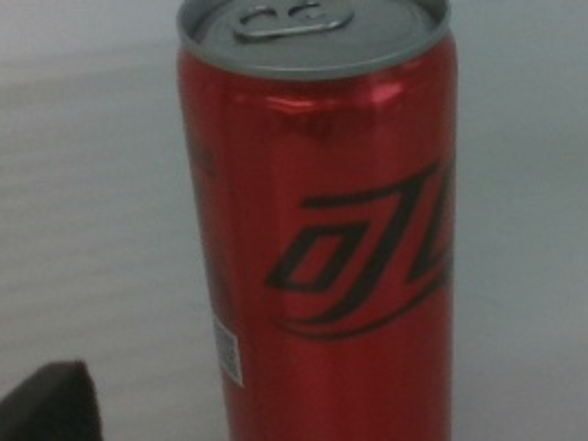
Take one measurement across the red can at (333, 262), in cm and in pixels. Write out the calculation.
Actual size ≈ 5.3 cm
Edge pixels: (205, 262), (452, 262)
Size in the image = 452 - 205 = 247 px
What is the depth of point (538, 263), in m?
0.37
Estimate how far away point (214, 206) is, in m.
0.19
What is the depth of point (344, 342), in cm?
20.4
